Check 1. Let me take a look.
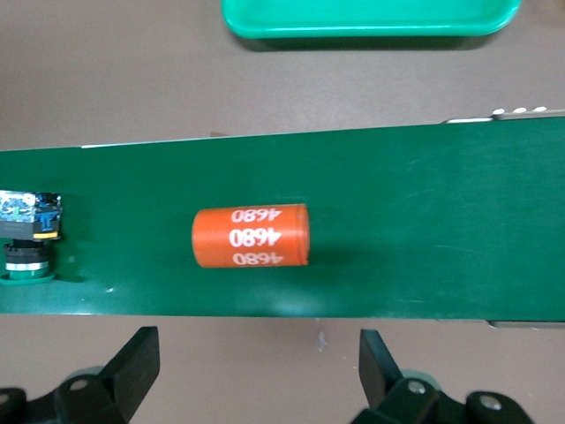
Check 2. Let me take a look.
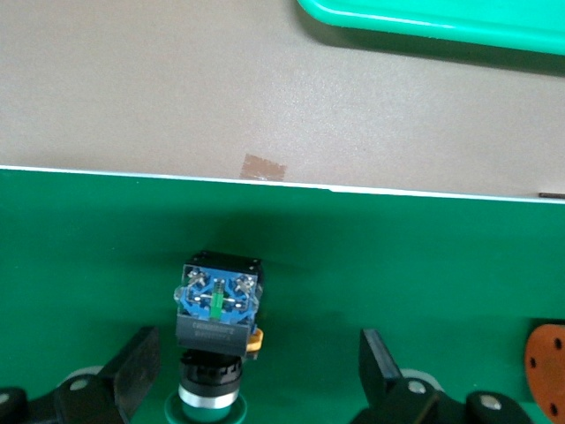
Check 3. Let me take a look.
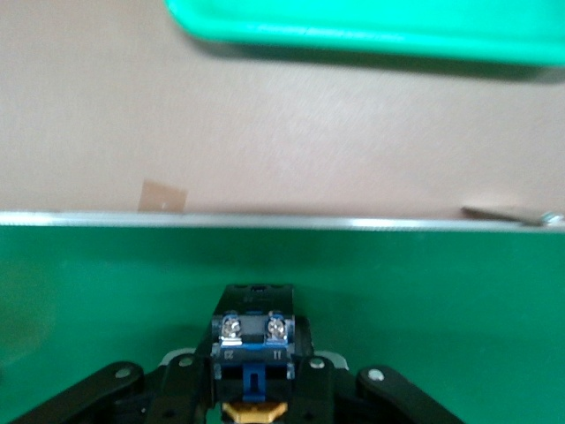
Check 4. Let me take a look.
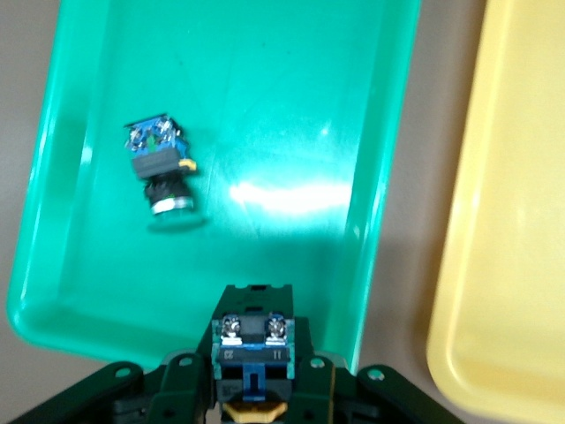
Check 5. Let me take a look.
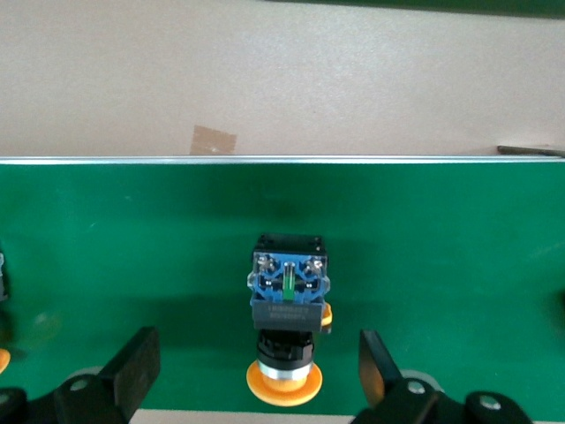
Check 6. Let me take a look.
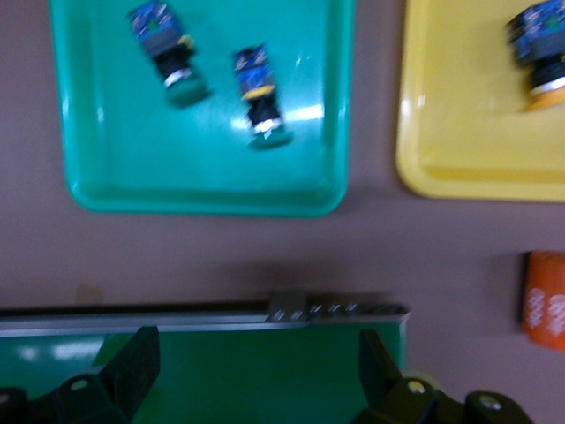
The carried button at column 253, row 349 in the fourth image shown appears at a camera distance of 12.1 cm.
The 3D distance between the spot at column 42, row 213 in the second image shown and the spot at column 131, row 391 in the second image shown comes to 10.4 cm.
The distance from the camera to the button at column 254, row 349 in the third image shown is 11.8 cm.
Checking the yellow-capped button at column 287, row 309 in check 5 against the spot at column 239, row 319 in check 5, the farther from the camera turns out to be the spot at column 239, row 319 in check 5.
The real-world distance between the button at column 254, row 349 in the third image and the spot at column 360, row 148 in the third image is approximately 13.9 cm.
